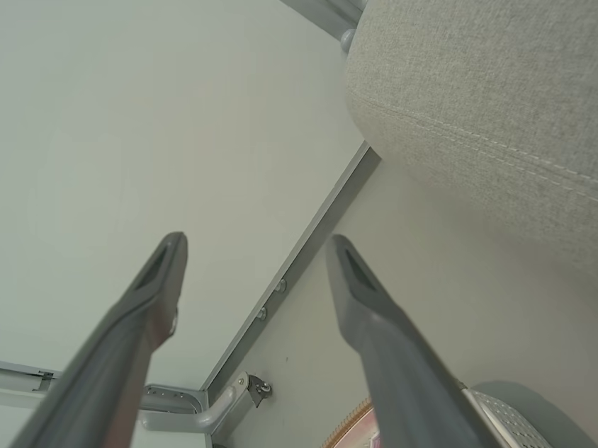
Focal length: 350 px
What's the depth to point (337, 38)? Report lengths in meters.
Roughly 0.649 m.
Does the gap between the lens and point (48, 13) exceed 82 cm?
No.
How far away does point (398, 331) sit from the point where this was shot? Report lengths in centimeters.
Roughly 7.5 cm.
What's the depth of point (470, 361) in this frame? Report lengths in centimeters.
Roughly 52.7 cm.
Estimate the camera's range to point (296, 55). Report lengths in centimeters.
Roughly 63.9 cm.
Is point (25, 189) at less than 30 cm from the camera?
No.
